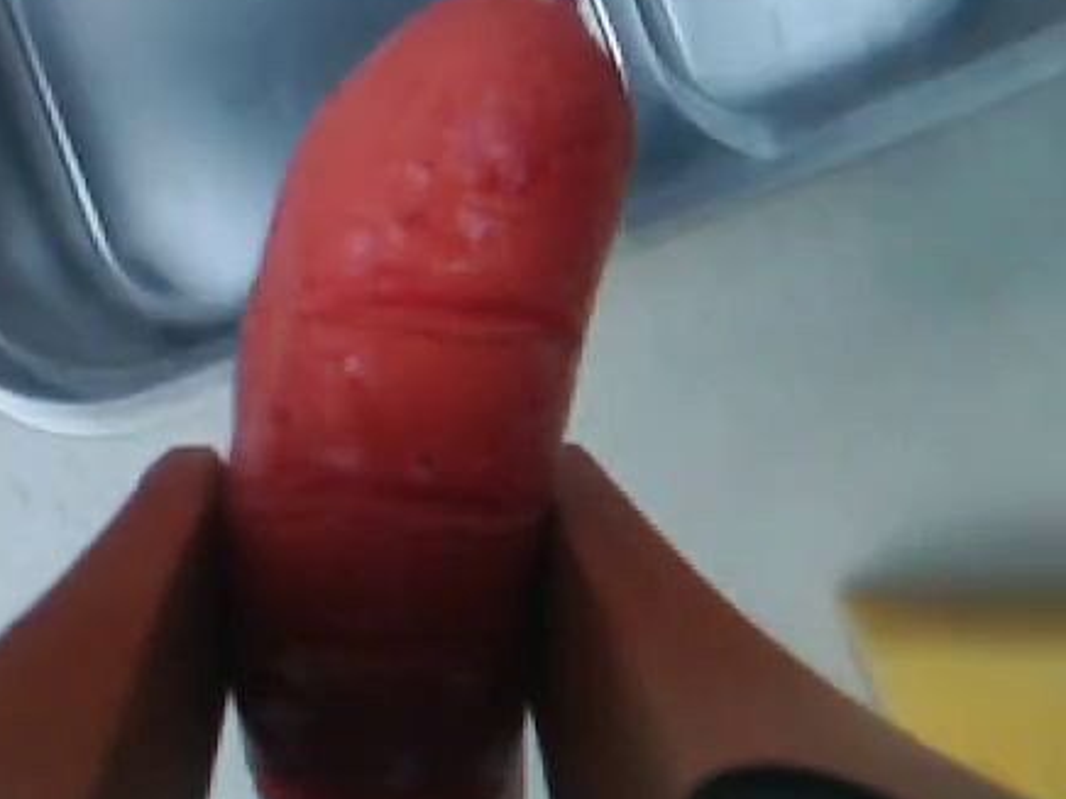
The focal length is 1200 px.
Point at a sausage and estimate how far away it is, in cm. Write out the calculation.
Location: (448, 208)
Edge pixels: (237, 391), (557, 445)
Size in pixels = √((557 - 237)² + (445 - 391)²) = 325 px
Actual size ≈ 2.7 cm
Depth = focal length · actual size / size in pixels = 1200 · 2.7 / 325 = 10.0 cm
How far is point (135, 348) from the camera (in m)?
0.234
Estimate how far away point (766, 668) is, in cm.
7.7
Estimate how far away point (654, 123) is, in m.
0.243
